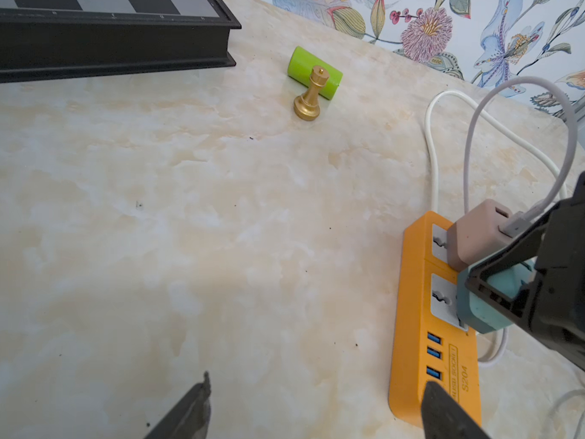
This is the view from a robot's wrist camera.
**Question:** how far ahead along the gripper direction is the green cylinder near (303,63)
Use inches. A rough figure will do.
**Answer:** The green cylinder near (303,63): 11 in.

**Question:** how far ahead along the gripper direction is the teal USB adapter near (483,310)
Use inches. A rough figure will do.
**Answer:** The teal USB adapter near (483,310): 3 in.

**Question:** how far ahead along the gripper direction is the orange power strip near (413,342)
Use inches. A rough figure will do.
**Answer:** The orange power strip near (413,342): 3 in.

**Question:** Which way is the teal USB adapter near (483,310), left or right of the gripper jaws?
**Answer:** That's right.

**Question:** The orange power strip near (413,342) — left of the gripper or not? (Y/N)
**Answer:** N

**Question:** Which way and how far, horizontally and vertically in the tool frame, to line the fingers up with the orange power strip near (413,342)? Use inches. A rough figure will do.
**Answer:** Go 3 in right and 2 in down.

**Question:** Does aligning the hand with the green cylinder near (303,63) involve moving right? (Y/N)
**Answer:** N

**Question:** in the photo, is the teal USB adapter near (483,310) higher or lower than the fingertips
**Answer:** In the photo, the teal USB adapter near (483,310) appears higher than the fingertips.

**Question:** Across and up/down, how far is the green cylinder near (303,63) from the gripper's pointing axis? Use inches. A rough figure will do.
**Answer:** It's 1 in left and 4 in up in the gripper's frame.

